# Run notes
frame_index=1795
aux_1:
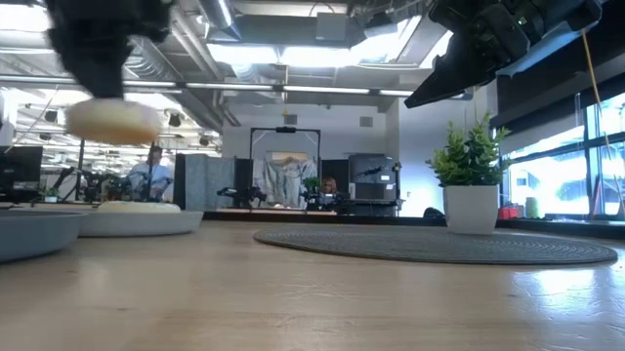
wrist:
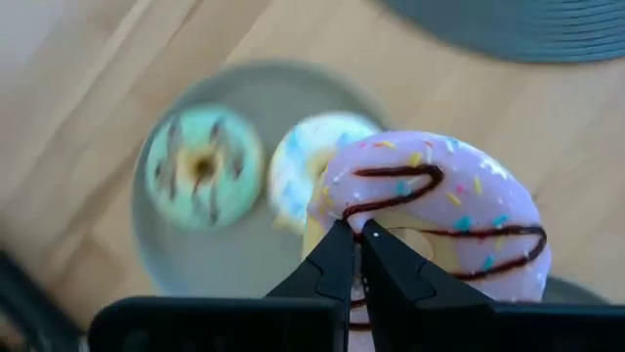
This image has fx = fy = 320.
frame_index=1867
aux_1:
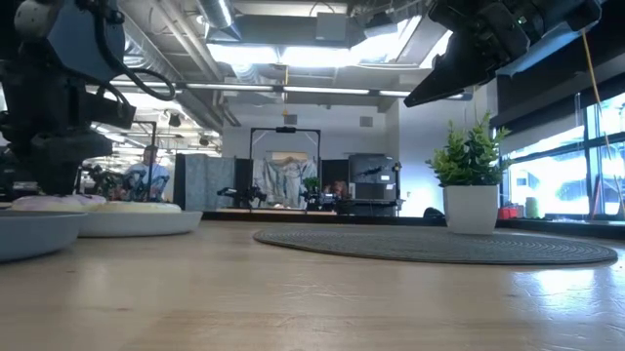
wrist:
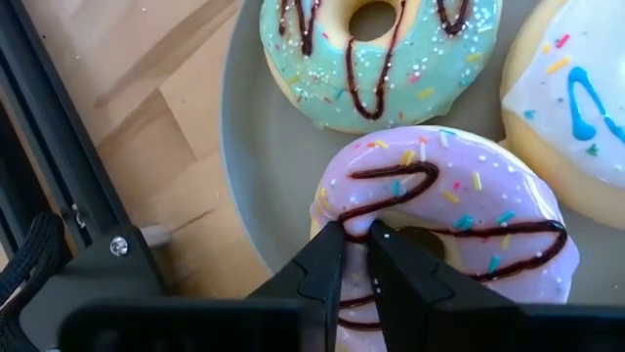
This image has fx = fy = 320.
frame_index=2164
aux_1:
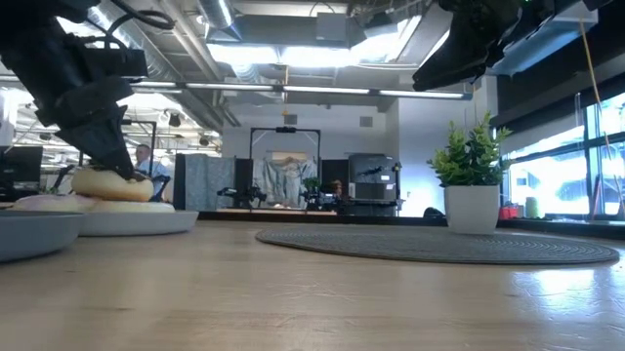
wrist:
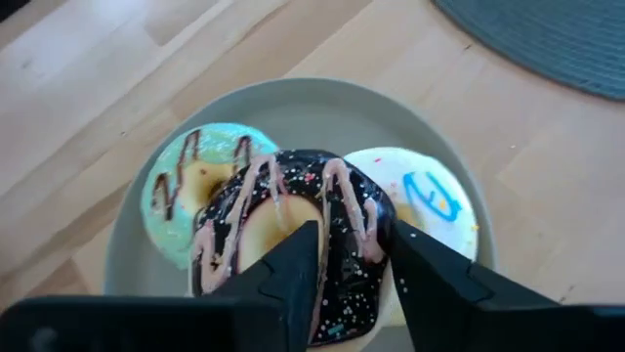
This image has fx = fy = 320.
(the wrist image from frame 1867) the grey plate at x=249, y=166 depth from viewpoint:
15.1 centimeters
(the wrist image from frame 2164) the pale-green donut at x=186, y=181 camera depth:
16.1 centimeters
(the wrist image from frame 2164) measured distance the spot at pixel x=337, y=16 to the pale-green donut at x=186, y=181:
18.0 centimeters
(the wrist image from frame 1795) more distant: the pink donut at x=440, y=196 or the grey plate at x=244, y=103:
the grey plate
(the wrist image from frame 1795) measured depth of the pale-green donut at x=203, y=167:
22.9 centimeters
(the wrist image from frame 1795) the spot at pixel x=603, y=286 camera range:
23.6 centimeters
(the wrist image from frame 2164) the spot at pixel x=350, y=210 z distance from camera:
10.6 centimeters
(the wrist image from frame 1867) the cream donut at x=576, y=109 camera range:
8.2 centimeters
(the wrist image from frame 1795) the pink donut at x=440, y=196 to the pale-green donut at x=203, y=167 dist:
17.7 centimeters
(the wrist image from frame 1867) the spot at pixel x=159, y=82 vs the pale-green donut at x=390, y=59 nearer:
the pale-green donut at x=390, y=59
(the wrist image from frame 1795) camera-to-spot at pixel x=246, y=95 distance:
25.1 centimeters
